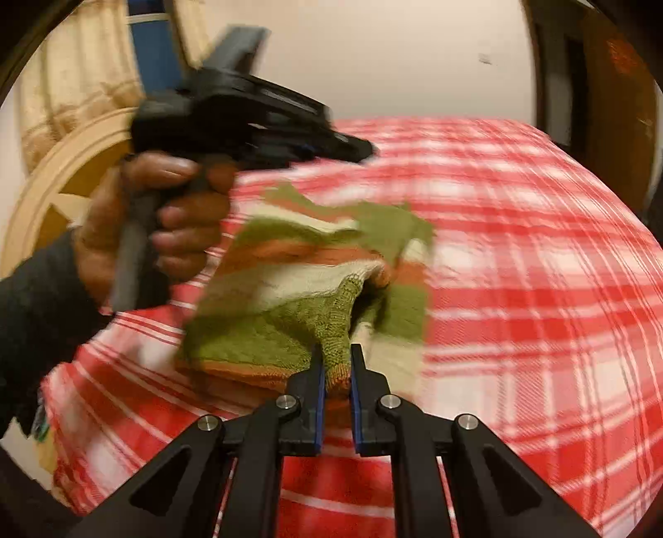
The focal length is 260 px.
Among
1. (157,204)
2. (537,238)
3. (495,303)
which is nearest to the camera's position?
(157,204)

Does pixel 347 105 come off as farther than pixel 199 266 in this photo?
Yes

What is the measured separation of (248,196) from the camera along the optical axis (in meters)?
0.49

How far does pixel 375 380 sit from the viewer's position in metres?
0.09

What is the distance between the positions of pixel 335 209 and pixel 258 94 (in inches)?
9.12

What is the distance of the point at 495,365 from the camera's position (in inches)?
5.98

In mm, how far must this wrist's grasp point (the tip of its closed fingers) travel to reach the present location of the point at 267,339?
53

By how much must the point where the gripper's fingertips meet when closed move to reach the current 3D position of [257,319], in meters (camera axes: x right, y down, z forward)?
(-0.054, -0.013, 0.039)

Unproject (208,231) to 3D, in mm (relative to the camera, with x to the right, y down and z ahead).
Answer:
(-71, -30, 129)

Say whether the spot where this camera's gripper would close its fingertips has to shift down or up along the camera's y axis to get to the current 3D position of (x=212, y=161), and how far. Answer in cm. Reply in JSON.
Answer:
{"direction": "up", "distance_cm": 10.4}

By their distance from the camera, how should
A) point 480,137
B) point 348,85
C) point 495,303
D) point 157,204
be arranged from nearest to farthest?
point 157,204, point 495,303, point 480,137, point 348,85

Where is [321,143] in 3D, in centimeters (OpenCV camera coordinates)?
(-0.9, -9.5, 15.3)

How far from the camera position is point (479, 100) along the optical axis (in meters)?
1.28

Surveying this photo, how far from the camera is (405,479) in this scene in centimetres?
4.6

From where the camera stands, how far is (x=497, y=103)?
1.25 meters

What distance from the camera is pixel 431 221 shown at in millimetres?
294

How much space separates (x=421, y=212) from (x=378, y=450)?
301mm

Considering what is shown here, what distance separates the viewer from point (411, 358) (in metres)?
0.17

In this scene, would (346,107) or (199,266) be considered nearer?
(199,266)

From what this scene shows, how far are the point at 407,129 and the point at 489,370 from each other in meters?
0.85

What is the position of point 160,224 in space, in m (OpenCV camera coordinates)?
(-0.092, -0.032, 0.109)

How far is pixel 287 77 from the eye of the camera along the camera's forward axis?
1.32 m

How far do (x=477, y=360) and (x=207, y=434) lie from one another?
17.4cm

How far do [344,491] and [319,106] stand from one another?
0.23m

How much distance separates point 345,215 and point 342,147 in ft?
0.47

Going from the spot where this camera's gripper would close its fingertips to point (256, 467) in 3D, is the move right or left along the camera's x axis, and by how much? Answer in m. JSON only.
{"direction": "left", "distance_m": 0.020}
